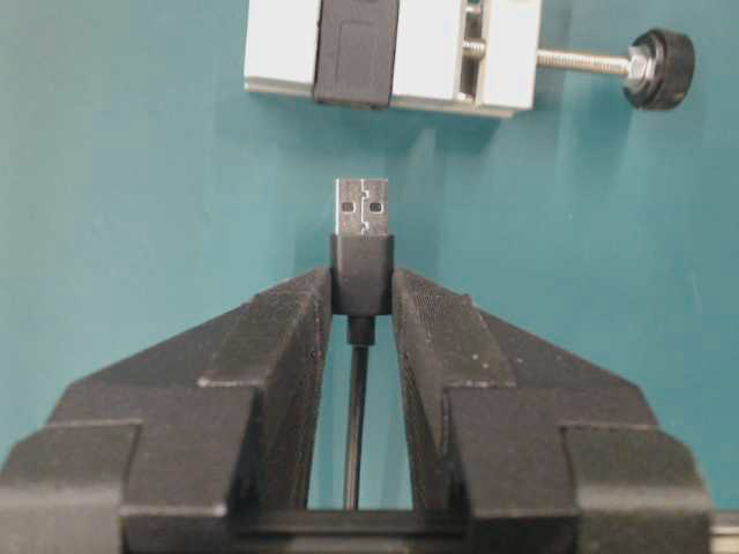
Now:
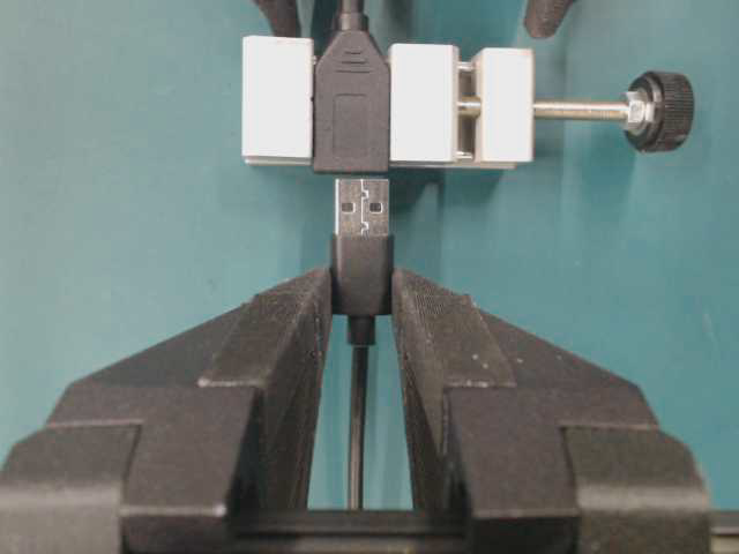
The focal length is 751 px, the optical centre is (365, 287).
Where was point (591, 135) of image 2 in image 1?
[590, 88]
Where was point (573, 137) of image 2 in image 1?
[572, 89]
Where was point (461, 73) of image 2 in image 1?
[468, 15]
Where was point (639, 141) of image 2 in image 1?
[637, 98]
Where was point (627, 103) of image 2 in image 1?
[629, 58]
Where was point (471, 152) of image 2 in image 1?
[472, 96]
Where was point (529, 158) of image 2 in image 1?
[529, 105]
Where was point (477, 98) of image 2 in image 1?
[482, 40]
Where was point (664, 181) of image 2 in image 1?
[659, 141]
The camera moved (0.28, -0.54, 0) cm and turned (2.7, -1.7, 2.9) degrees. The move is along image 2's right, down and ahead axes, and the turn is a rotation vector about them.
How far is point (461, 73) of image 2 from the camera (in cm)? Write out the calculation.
Match in image 1: (468, 15)
Lens distortion: small
Corrected for the turn = (468, 15) rotated by (-2.7, 1.7, -2.9) degrees = (476, 48)
Disparity in y = 48 − 73 = -25 px
Pixels from centre = 48 − 287 = -239 px
Depth = (focal length × move down − pixels from centre × move ahead) / disparity = (751 × (-0.54) − (-239) × 0) / (-25) = (-405.54 − 0) / (-25) = -405.54 / (-25) = 16.2 cm
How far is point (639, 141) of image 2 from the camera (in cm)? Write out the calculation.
Match in image 1: (637, 98)
Lens distortion: small
Corrected for the turn = (637, 98) rotated by (-2.7, 1.7, -2.9) degrees = (650, 119)
Disparity in y = 119 − 141 = -22 px
Pixels from centre = 119 − 287 = -168 px
Depth = (focal length × move down − pixels from centre × move ahead) / disparity = (751 × (-0.54) − (-168) × 0) / (-22) = (-405.54 − 0) / (-22) = -405.54 / (-22) = 18.4 cm
